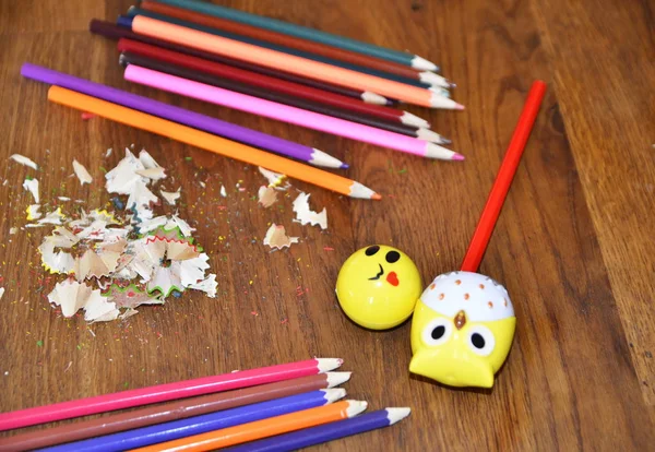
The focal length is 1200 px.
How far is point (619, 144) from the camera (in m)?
0.574
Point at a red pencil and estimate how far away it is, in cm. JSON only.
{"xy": [269, 82], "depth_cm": 58.5}
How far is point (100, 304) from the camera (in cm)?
53.8
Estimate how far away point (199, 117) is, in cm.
57.7
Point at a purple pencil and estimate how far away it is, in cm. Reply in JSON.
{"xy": [181, 116], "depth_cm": 57.8}
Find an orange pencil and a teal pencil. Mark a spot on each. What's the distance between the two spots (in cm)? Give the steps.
Orange pencil: pixel (289, 61), depth ≈ 58.7 cm
Teal pencil: pixel (283, 49), depth ≈ 59.9 cm
Gap across the image ≈ 0.9 cm
Depth gap = 59.9 - 58.7 = 1.2 cm
Distance = sqrt(gap across the image^2 + depth gap^2) = sqrt(0.9^2 + 1.2^2) = 1.5 cm
